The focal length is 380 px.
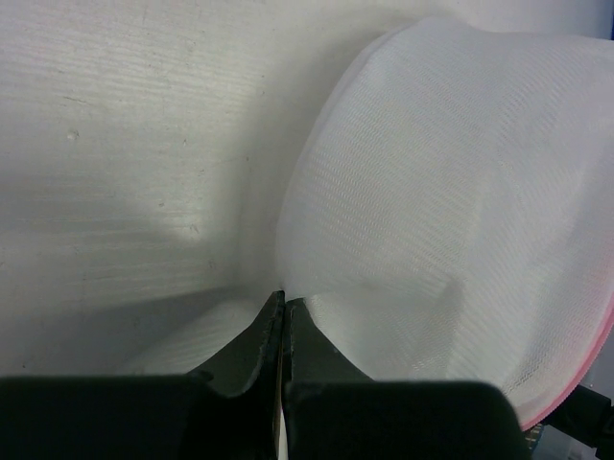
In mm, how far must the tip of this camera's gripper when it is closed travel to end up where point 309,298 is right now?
12

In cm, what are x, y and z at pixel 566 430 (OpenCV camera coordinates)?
(29.9, 23.3, 43.6)

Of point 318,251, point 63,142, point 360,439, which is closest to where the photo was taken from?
point 360,439

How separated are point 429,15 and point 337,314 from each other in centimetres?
16.2

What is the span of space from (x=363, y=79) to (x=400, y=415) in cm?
13.2

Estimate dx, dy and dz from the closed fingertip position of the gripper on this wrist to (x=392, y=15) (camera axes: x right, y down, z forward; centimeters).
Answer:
(4.6, -12.9, 2.9)

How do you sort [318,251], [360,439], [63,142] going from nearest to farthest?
[360,439]
[63,142]
[318,251]

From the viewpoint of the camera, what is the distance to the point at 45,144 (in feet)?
0.342

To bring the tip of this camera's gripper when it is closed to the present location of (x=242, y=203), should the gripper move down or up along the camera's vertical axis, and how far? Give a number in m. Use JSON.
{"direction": "up", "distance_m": 0.036}

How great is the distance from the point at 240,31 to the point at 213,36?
11mm

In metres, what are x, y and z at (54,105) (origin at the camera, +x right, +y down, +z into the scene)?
(-0.073, -0.036, 0.103)

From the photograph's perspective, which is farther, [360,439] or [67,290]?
[67,290]

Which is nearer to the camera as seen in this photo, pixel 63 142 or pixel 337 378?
pixel 337 378

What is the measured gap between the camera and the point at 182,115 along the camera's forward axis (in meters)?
0.126

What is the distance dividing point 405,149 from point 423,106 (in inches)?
0.69

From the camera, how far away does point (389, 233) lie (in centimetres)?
13.3

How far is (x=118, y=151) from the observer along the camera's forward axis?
116 millimetres

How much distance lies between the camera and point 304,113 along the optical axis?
0.517 feet

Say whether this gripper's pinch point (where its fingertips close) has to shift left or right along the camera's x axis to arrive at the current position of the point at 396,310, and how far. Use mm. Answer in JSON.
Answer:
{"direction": "right", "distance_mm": 39}

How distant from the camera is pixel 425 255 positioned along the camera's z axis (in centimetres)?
13.5

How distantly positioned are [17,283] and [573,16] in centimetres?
40.6

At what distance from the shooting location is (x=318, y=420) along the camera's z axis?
0.102ft

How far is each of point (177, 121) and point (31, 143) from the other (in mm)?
42

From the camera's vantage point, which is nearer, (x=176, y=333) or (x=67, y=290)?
(x=67, y=290)

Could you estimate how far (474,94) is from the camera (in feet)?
0.450

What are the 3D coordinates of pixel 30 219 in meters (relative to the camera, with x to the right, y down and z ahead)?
(-0.081, -0.004, 0.106)

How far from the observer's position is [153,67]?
11.7 centimetres
